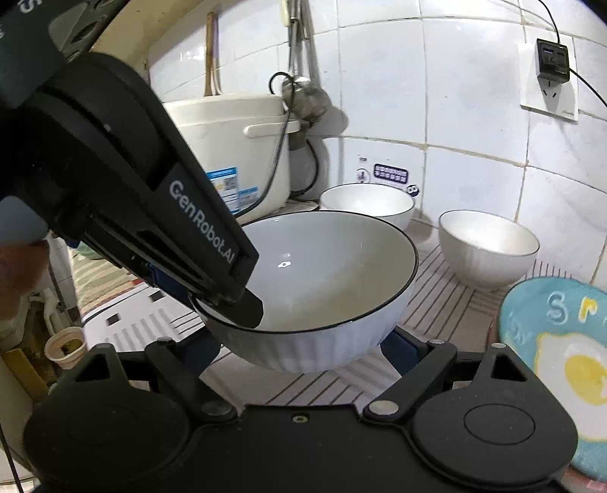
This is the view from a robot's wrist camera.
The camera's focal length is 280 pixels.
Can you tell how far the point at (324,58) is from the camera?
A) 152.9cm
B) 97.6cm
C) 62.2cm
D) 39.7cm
D)
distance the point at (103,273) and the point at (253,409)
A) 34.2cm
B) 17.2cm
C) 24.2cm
A)
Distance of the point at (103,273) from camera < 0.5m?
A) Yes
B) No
A)
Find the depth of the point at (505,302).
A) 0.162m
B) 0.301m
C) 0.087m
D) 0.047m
A)
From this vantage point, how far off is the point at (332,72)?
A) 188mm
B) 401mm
B)
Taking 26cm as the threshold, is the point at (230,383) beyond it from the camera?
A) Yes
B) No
B)
